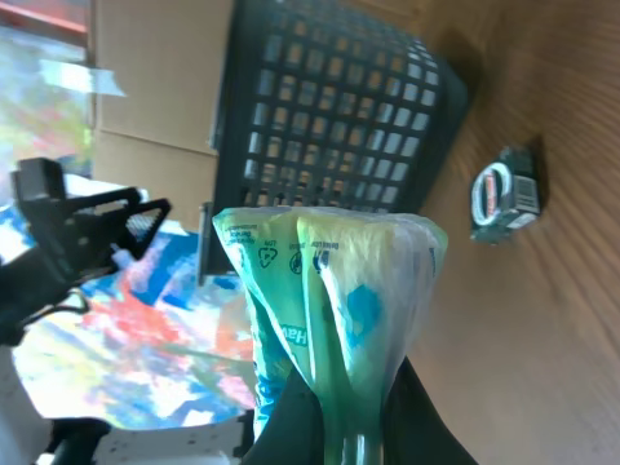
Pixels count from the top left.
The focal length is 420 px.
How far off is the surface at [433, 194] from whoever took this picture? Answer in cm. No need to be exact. about 53 centimeters
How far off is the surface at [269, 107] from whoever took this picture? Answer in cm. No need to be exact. about 46 centimeters
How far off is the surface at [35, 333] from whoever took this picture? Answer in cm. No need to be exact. about 126 centimeters
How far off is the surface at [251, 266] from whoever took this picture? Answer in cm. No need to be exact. about 9 centimeters
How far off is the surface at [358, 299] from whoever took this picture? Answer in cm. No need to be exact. about 7 centimeters
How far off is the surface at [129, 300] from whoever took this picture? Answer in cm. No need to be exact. about 119 centimeters
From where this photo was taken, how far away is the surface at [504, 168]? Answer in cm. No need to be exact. about 33 centimeters
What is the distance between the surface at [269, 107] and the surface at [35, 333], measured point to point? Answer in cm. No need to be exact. about 117 centimeters
